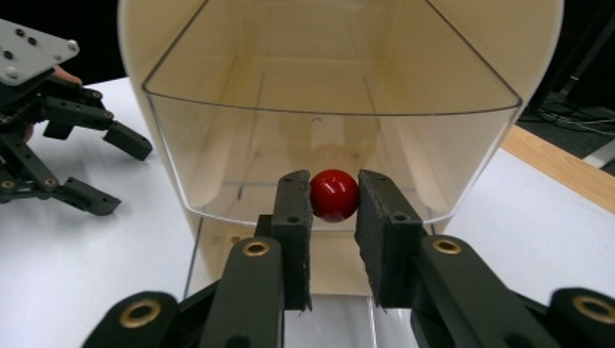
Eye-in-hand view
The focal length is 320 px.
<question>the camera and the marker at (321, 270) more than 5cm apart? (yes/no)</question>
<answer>I can't tell, because I don't see any marker.</answer>
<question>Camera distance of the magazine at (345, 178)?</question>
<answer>I can't spot any magazine.</answer>
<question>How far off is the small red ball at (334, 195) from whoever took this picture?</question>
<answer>9.6cm</answer>
